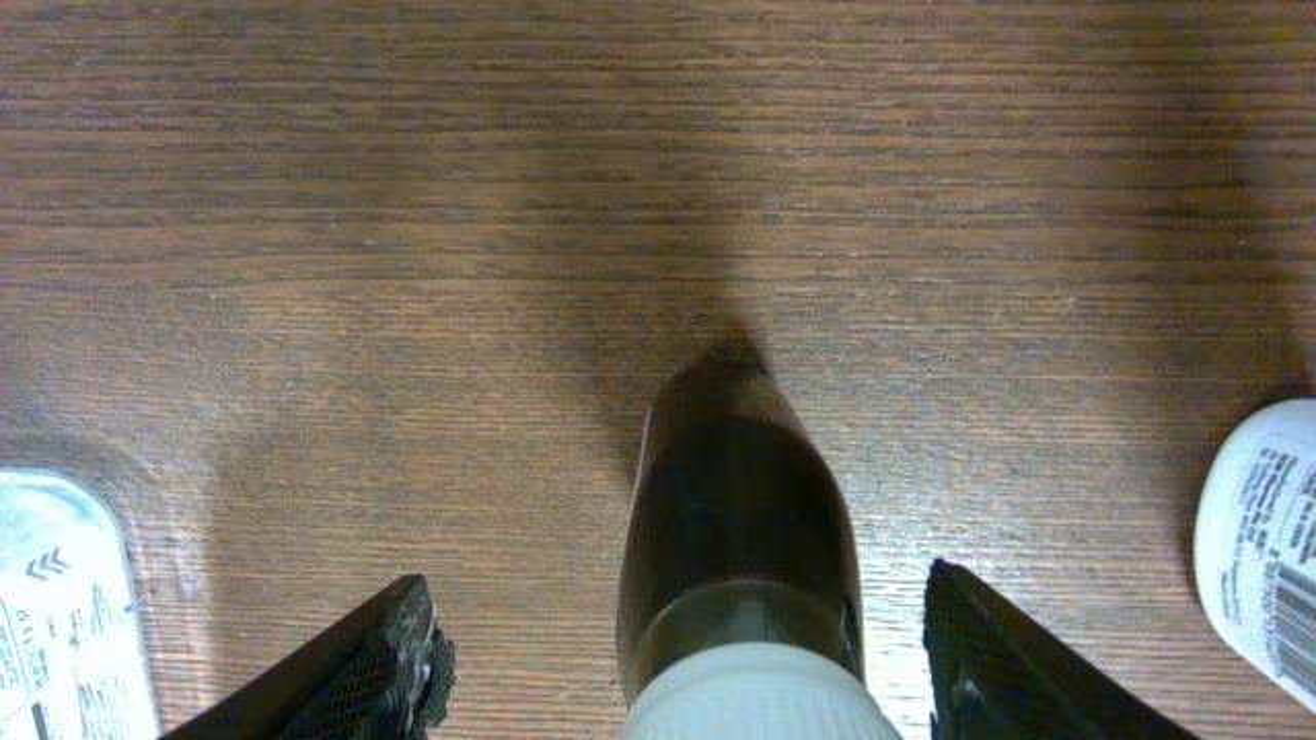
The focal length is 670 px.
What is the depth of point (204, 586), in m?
0.17
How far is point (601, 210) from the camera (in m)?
0.15
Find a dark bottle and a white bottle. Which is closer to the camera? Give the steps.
Dark bottle: pixel (737, 572), depth ~ 7.5 cm
White bottle: pixel (1255, 543), depth ~ 13.7 cm
Depths: 7.5 < 13.7
Closer to the camera: dark bottle
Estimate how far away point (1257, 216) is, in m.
0.14
